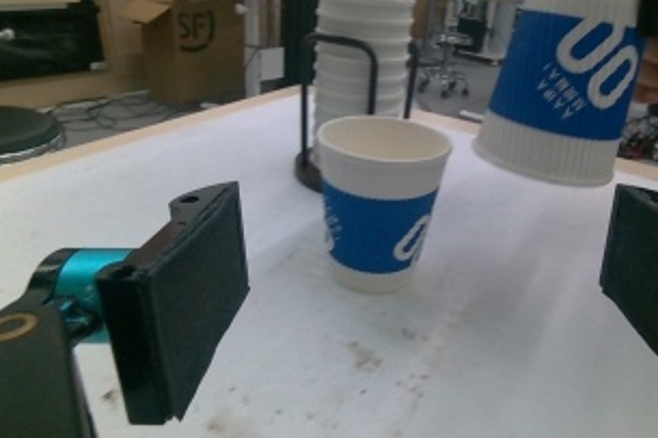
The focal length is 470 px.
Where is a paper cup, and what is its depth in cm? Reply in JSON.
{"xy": [555, 117], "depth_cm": 22.3}
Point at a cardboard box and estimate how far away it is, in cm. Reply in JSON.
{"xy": [193, 33], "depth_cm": 246.9}
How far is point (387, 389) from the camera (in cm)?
22.6
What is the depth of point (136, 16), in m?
2.450
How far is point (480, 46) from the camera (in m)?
4.670
